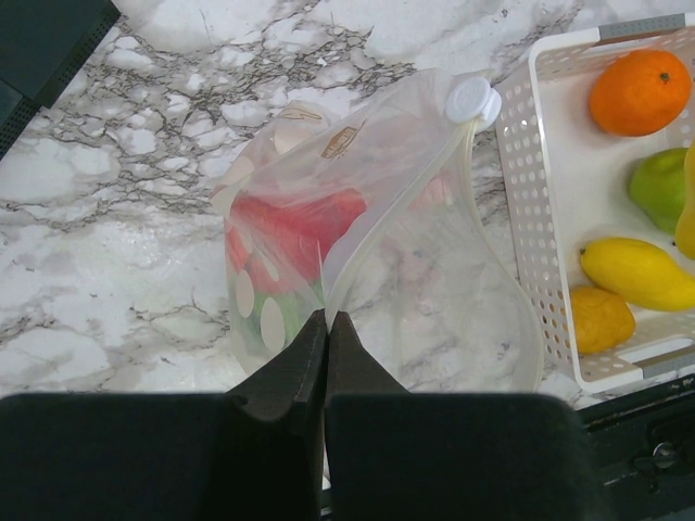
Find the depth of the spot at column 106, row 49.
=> The depth is 13.9 inches.
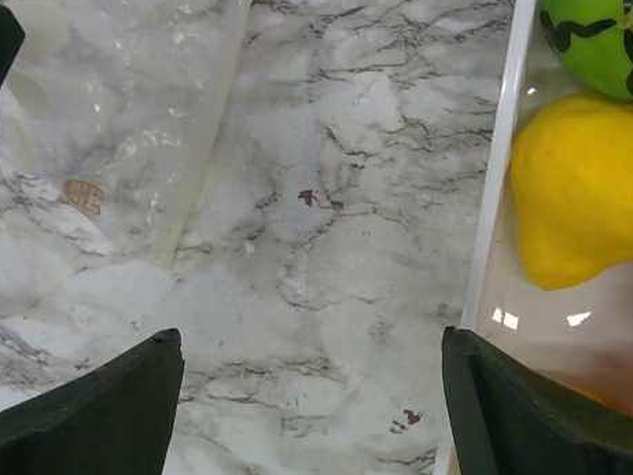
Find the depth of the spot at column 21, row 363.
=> The depth is 14.9 inches.
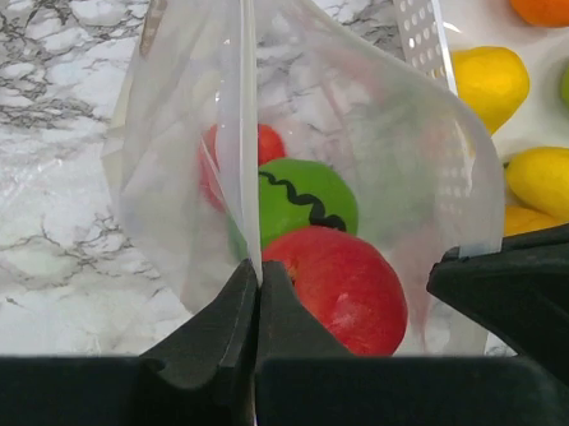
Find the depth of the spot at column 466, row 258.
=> The depth is 6.8 inches.
